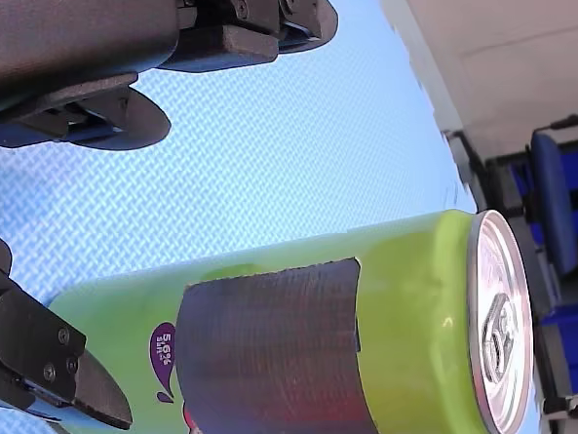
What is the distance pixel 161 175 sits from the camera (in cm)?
26.5

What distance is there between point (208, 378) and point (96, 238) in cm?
9.8

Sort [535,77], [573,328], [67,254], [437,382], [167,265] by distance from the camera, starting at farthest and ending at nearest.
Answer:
[573,328], [535,77], [67,254], [167,265], [437,382]

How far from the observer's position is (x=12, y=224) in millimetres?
198

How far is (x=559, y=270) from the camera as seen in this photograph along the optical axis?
188.4 cm

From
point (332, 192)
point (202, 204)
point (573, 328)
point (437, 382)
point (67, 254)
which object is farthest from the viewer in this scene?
point (573, 328)

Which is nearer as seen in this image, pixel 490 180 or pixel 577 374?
pixel 490 180

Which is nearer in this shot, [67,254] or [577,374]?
[67,254]

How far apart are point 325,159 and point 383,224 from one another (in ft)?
0.781

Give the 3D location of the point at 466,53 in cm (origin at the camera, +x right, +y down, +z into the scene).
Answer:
(63.4, -58.1, 215.8)

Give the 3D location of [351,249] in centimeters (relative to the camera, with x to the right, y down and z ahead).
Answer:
(1.4, 0.7, 14.4)

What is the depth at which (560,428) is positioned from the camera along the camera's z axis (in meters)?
2.647

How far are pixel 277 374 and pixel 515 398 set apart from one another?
0.057 meters

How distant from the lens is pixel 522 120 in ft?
7.213

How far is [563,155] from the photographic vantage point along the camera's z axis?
2182 millimetres

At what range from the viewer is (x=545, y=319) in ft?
8.468

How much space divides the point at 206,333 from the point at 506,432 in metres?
0.074

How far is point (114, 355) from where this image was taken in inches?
6.66

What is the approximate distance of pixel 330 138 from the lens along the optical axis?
39.7 centimetres

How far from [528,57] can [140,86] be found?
6.799 feet

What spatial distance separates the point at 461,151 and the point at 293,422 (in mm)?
2185

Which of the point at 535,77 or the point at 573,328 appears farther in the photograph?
the point at 573,328

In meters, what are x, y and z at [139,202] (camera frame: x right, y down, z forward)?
(-0.058, -0.006, 0.252)
